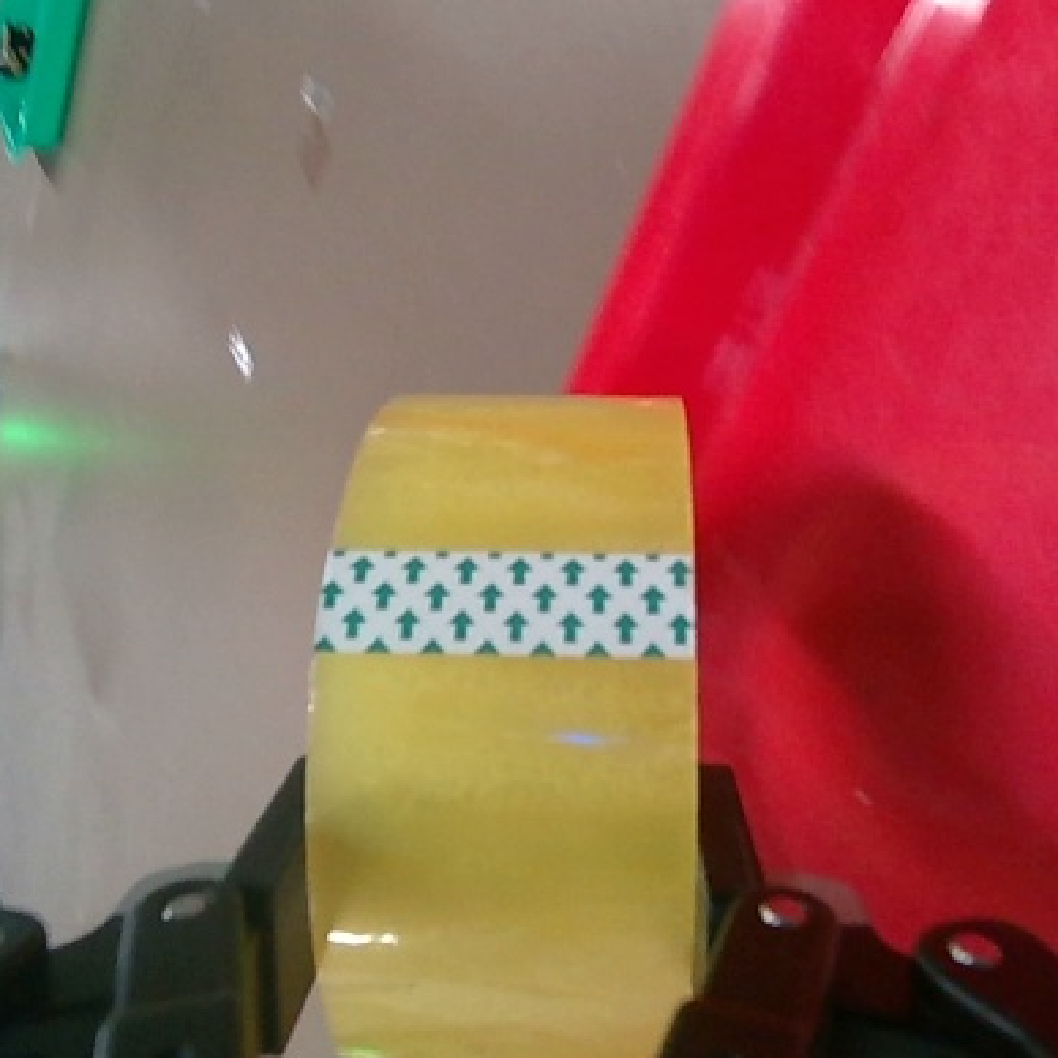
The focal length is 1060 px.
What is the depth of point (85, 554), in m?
0.730
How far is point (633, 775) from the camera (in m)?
0.122
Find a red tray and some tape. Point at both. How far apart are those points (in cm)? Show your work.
Red tray: at (1034, 279), depth ≈ 19.2 cm
Tape: at (503, 800), depth ≈ 12.2 cm
Gap across the image ≈ 11.5 cm
Depth gap = 19.2 - 12.2 = 7.0 cm
Distance = sqrt(gap across the image^2 + depth gap^2) = sqrt(11.5^2 + 7.0^2) = 13.5 cm
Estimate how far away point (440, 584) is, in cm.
13.3
